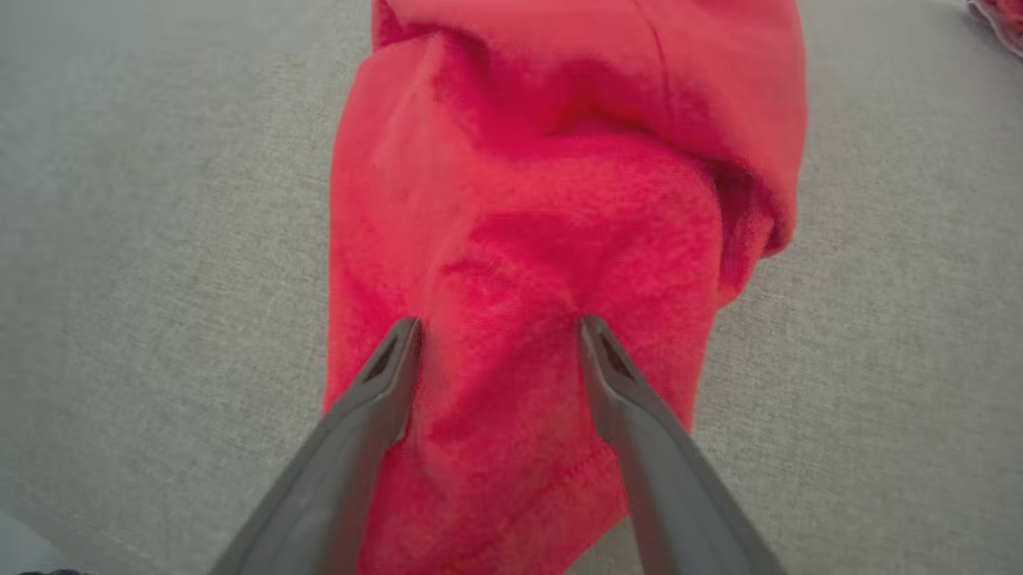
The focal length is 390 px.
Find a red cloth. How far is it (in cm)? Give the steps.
Position in the image: (570, 146)
Endpoints: (330, 285), (741, 287)
Size in pixels = sqrt((741 - 330)^2 + (287 - 285)^2) = 411 px
Actual size ≈ 12.9 cm
Distance = focal length * actual size / size in pixels = 390 * 12.9 / 411 = 12.2 cm
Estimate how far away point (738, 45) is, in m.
0.106
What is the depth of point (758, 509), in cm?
10.2
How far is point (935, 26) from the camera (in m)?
0.219
